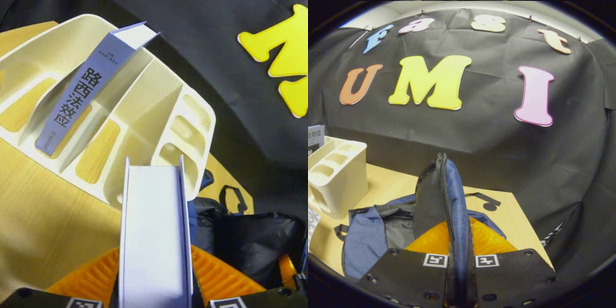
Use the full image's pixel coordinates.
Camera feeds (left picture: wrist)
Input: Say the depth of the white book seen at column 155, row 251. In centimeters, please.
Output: 11.0 centimeters
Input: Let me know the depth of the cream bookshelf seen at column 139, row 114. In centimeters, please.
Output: 45.2 centimeters
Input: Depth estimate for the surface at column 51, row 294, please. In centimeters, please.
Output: 6.5 centimeters
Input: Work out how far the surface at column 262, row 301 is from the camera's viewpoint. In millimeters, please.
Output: 56 millimeters
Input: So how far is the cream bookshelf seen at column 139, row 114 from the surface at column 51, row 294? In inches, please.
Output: 16.7 inches
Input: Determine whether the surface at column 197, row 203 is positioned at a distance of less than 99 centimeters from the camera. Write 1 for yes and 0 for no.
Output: 1
